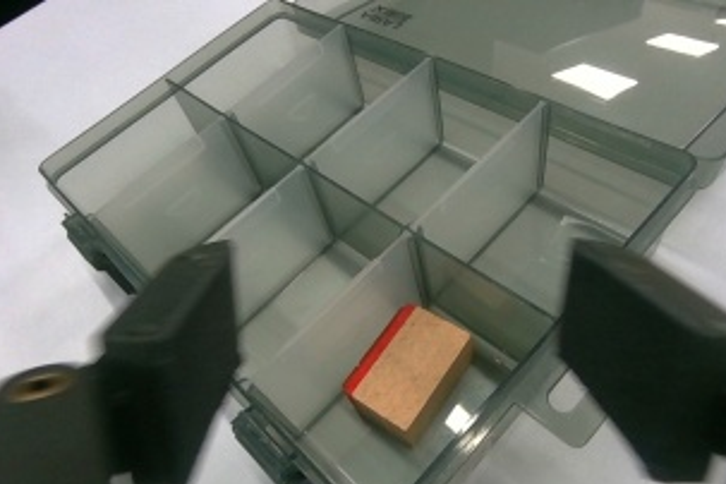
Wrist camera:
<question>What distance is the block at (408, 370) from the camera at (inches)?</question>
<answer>That's 6.0 inches.</answer>
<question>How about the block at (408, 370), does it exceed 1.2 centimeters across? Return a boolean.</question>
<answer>True</answer>
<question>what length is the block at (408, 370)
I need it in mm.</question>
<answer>I'd guess 37 millimeters.</answer>
